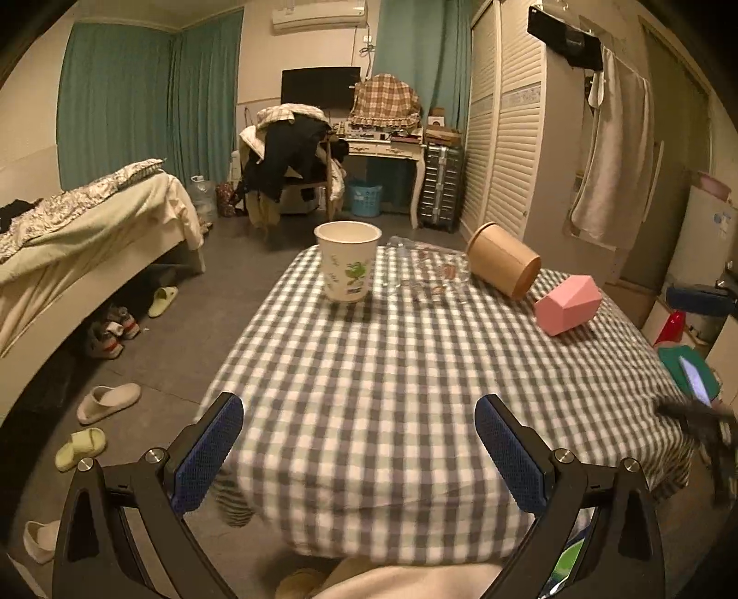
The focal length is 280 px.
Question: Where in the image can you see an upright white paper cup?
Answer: 347,261

